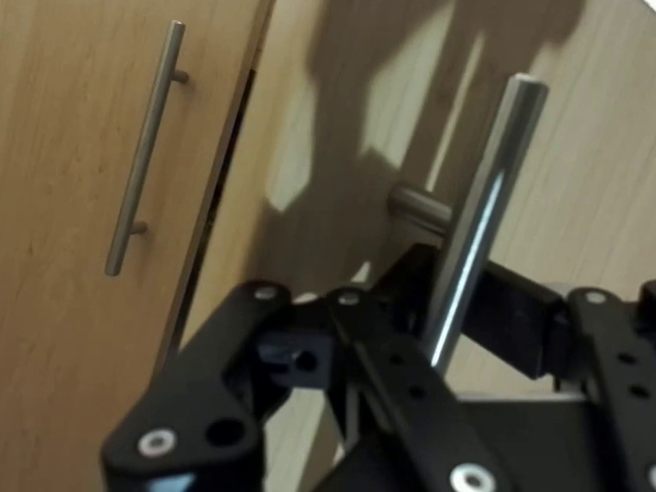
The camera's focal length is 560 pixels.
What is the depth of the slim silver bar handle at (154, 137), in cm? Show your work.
True span ≈ 19.9 cm
Endpoints: (116, 275), (185, 29)
Span in pixels = √((185 - 116)² + (275 - 29)²) = 255 px
Depth = focal length × true span / span in pixels = 560 × 19.9 / 255 = 43.7 cm
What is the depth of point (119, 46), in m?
0.456
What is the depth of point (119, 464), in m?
0.079
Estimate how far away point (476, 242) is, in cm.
13.6
